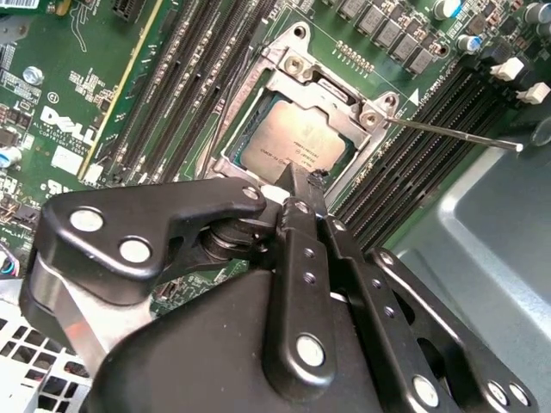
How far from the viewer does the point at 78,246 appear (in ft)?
0.21

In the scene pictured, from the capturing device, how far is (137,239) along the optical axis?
0.233ft

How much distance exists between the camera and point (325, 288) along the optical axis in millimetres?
83

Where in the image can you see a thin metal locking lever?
(456, 134)

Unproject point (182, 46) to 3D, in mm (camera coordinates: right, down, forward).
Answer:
(-41, -71, 151)

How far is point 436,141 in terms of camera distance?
0.595 feet

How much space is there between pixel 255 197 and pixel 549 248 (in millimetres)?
125

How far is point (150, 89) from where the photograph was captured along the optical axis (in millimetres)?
159

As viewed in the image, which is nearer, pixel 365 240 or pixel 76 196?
pixel 76 196

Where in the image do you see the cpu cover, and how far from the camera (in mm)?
(335, 89), 162 mm

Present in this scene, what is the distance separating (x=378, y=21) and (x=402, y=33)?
15mm

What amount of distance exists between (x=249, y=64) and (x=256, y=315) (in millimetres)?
123

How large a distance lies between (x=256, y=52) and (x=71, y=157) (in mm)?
109

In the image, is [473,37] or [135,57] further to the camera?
[473,37]

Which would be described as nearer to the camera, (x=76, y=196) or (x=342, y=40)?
(x=76, y=196)

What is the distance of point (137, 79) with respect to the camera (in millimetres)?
140

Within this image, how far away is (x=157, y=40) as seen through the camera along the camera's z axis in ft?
0.46

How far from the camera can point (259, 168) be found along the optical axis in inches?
6.90

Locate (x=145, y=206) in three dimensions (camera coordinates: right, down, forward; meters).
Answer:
(-0.031, 0.001, 0.081)
